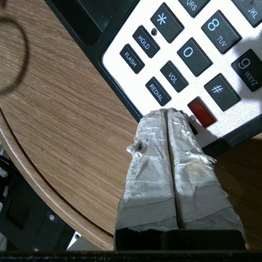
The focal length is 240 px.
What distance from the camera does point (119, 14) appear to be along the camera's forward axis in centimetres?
11.5

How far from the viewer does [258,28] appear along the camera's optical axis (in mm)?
85

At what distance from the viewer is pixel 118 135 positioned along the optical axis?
188mm

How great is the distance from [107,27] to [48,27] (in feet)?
0.29

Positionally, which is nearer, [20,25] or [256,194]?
[256,194]

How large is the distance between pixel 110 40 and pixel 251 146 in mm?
101

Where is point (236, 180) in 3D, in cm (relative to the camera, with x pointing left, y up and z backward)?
(-6.8, -3.3, -14.7)

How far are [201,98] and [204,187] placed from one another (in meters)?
0.04

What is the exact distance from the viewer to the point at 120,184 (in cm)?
20.0

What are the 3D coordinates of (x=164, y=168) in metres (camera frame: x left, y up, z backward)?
(-0.013, -0.015, -0.092)

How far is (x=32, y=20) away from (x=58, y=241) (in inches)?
17.08

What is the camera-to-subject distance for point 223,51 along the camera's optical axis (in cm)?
9.5

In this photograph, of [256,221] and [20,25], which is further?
[20,25]

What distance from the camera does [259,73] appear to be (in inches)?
3.60

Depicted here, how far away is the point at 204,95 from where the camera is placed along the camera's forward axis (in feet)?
0.35

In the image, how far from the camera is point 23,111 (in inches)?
9.37

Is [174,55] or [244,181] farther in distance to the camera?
[244,181]
